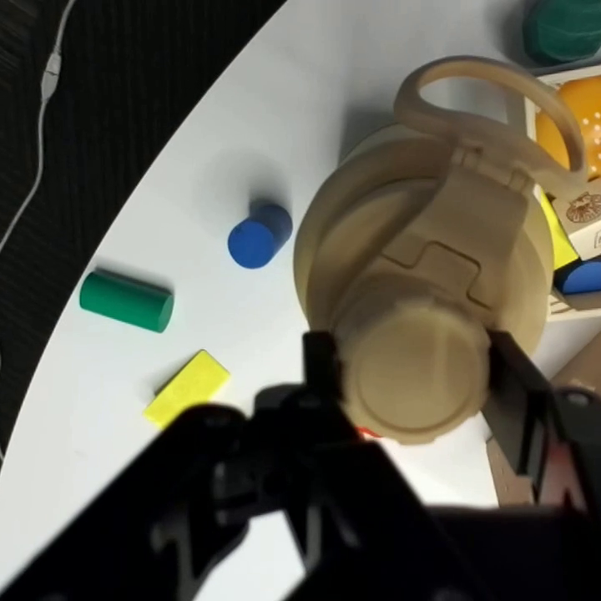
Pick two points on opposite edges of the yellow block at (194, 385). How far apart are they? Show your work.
True span ≈ 6.7 cm
Endpoints: (155, 425), (218, 362)
Apparent span = √((218 - 155)² + (425 - 362)²) = 89 px
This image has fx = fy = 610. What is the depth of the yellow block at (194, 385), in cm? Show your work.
Depth = focal length · true span / apparent span = 610 · 6.7 / 89 = 45.9 cm
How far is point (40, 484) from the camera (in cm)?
52.3
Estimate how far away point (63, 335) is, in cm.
47.1
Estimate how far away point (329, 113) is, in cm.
38.6
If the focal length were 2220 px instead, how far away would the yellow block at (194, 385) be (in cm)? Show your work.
Depth = focal length · true span / apparent span = 2220 · 6.7 / 89 = 167.1 cm
